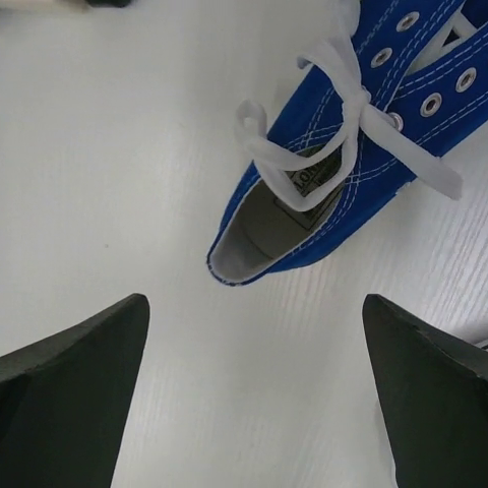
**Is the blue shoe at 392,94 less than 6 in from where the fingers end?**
yes

